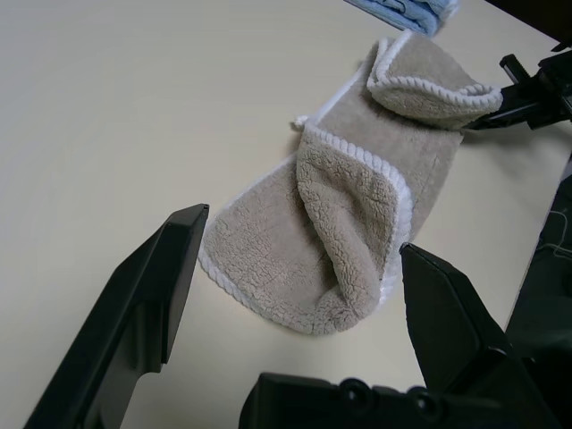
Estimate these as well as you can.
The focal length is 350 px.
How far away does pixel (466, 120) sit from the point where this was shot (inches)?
From the viewpoint of this photo, pixel (466, 120) is 11.8 in away.
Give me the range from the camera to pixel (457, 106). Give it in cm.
Relative to the camera, pixel (457, 106) sits at a depth of 28.7 cm.
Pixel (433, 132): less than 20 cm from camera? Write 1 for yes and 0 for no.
0
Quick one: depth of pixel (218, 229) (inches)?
The estimated depth of pixel (218, 229) from the camera is 9.0 in.
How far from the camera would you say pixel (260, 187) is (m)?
Pixel (260, 187) is at a depth of 0.250 m.
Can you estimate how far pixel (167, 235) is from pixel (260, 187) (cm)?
The 3D distance between pixel (260, 187) and pixel (167, 235) comes to 15.7 cm.
